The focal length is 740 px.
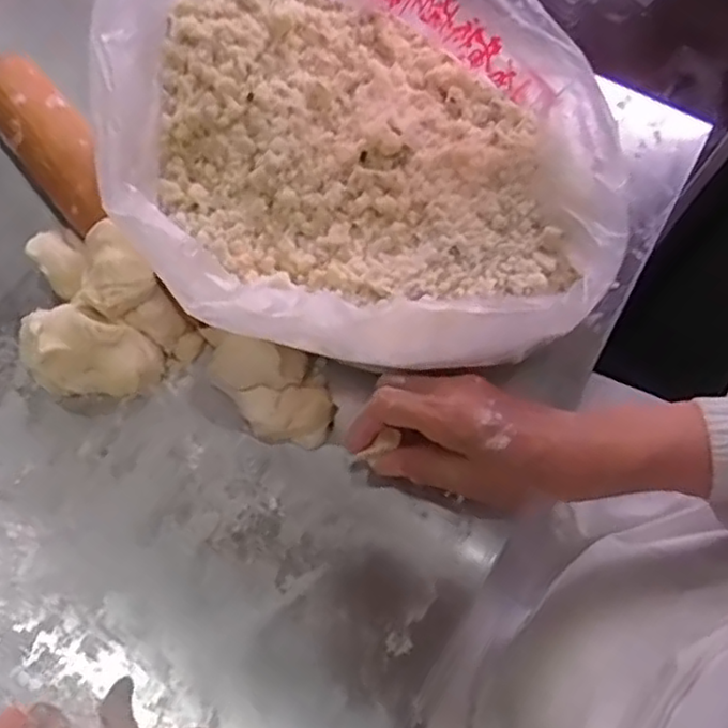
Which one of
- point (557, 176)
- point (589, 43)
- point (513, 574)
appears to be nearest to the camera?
point (557, 176)

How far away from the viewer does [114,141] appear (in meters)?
0.39

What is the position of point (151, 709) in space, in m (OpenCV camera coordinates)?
(-0.129, 0.208, 0.448)

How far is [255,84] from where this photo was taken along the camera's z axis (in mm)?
510

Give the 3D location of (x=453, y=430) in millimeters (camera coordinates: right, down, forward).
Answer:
(50, 37, 417)

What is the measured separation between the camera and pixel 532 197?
45.6 cm

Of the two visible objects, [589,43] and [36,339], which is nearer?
[36,339]

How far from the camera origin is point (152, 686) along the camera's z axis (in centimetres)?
45.3

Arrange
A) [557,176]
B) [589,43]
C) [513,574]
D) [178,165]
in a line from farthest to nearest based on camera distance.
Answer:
[589,43] > [513,574] > [178,165] > [557,176]

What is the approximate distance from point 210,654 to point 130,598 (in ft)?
0.20

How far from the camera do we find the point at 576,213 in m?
0.44

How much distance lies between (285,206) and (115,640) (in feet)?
0.98

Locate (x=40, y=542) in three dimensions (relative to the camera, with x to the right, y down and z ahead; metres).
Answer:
(-0.211, 0.115, 0.476)

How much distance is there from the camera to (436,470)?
0.44m

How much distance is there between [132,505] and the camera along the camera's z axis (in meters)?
0.48

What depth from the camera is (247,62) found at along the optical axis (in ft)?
1.67

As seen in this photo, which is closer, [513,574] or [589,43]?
[513,574]

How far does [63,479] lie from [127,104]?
24.6cm

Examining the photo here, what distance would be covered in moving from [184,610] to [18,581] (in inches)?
4.24

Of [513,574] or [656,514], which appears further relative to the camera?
[513,574]

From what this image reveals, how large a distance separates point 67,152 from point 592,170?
0.35m

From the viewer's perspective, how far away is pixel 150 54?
507 mm

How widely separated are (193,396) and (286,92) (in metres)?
0.22
